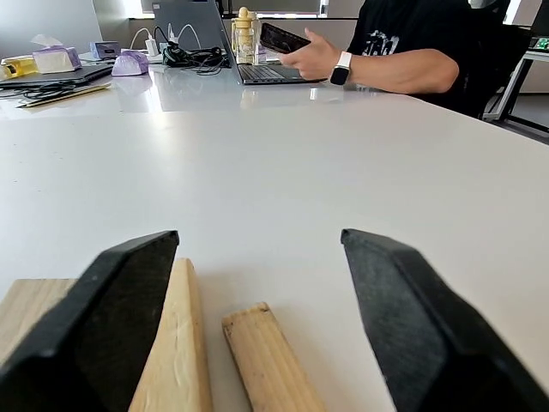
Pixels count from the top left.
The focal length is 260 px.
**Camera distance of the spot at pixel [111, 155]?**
It's 30.6 centimeters away.

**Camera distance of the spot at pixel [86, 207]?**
It's 22.1 centimeters away.

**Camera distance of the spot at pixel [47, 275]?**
It's 16.0 centimeters away.

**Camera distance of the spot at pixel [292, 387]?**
It's 9.9 centimeters away.

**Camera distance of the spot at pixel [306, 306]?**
It's 14.3 centimeters away.

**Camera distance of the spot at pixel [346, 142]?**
It's 34.2 centimeters away.

